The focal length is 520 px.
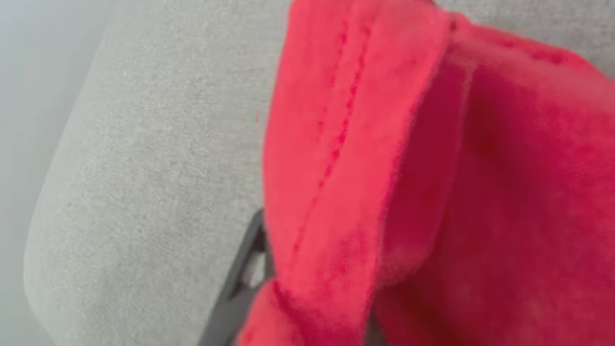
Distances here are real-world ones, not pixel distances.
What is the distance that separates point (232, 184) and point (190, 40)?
146 mm

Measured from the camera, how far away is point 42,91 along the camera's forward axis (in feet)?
3.115

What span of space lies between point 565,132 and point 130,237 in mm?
286

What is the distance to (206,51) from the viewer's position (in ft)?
1.120

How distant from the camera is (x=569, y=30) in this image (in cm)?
16.9

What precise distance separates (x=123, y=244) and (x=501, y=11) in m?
0.270

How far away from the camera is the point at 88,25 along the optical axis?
0.968 metres

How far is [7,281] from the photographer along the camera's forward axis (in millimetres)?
982

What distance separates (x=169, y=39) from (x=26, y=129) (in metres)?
0.691

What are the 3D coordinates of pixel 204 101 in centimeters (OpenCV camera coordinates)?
(-6.4, -4.4, 31.9)

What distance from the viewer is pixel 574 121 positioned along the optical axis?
120mm

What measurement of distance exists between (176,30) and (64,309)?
0.772ft

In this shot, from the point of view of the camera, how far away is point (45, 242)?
0.467 m

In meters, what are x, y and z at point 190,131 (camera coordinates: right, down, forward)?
(-0.073, -0.026, 0.318)

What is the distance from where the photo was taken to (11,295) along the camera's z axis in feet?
3.230

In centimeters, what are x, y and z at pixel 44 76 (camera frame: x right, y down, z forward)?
(-49.1, -18.1, 94.5)

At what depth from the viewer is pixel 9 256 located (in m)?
0.971
